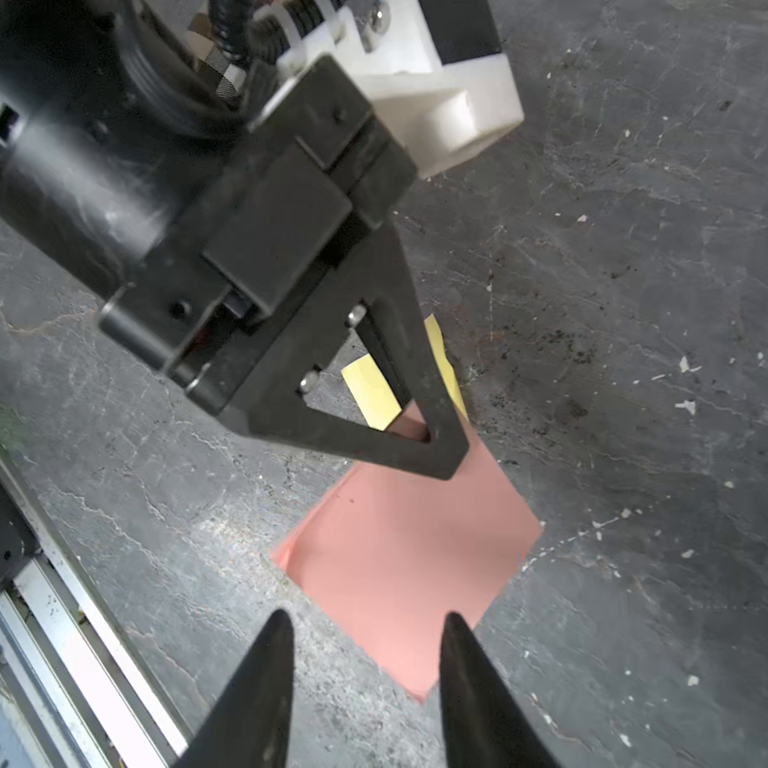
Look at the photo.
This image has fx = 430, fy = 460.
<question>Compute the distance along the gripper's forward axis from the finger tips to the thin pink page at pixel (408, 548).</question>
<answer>about 4.4 cm</answer>
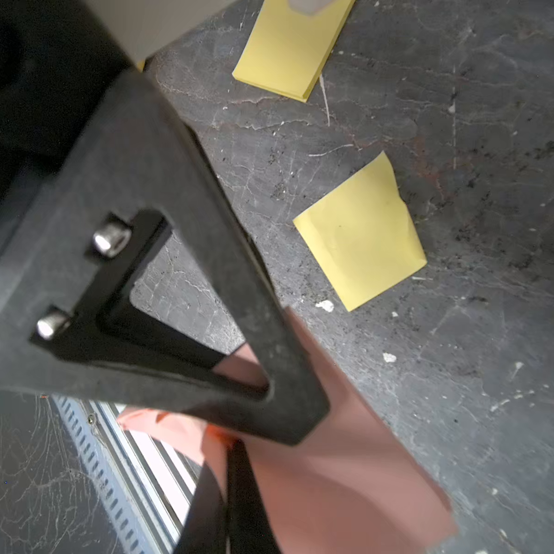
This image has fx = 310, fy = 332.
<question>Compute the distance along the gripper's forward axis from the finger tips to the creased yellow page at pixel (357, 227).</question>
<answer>about 15.2 cm</answer>
